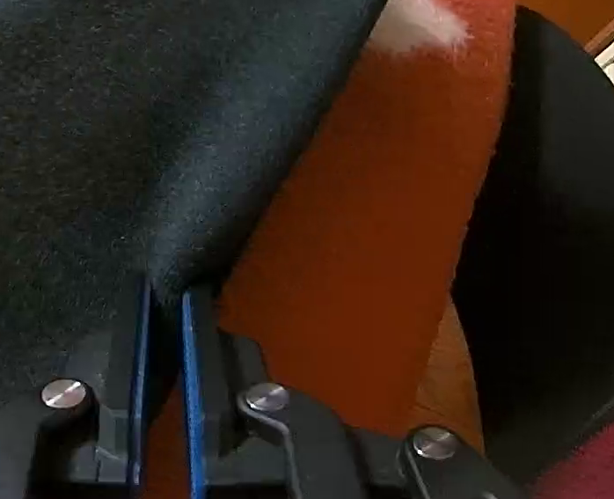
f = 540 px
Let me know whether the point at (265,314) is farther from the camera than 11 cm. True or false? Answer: true
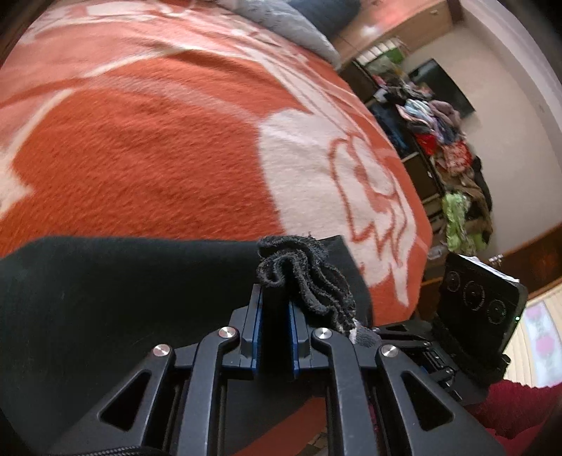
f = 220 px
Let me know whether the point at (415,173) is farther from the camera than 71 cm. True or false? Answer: true
